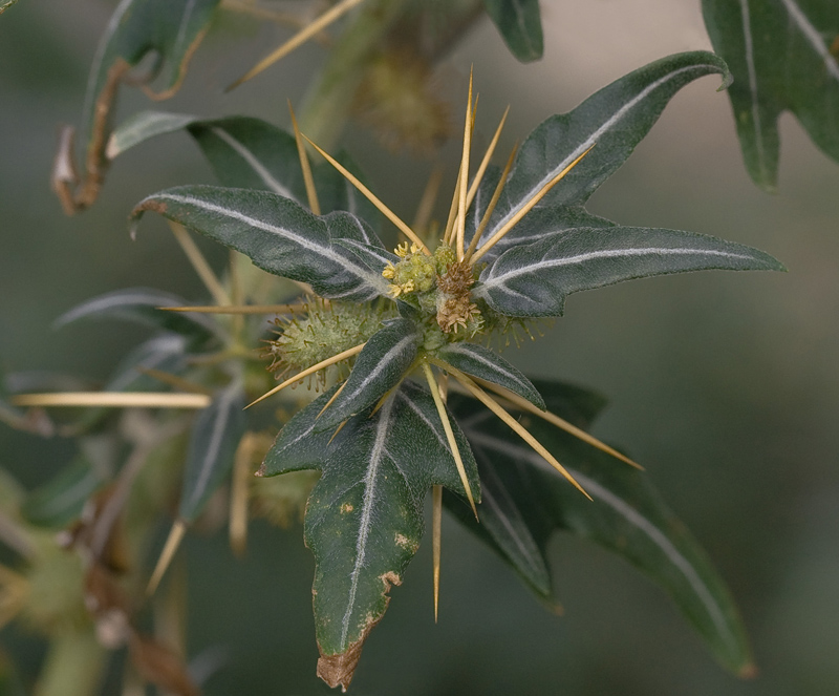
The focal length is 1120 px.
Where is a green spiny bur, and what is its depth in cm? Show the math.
Location: (323, 333)
Endpoints: (269, 354), (390, 307)
Apparent size = sqrt((390 - 269)^2 + (354 - 307)^2) = 130 px
Physical size: about 1.2 cm
Depth = focal length * physical size / apparent size = 1120 * 1.2 / 130 = 10.3 cm
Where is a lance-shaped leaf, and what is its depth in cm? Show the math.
Location: (603, 265)
Endpoints: (473, 292), (771, 256)
Apparent size = sqrt((771 - 473)^2 + (292 - 256)^2) = 300 px
Physical size: about 2.5 cm
Depth = focal length * physical size / apparent size = 1120 * 2.5 / 300 = 9.3 cm
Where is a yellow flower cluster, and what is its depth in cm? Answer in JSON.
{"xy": [410, 271], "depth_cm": 9.9}
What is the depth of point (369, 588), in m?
0.090
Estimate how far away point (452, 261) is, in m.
0.100
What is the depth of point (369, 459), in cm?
9.7
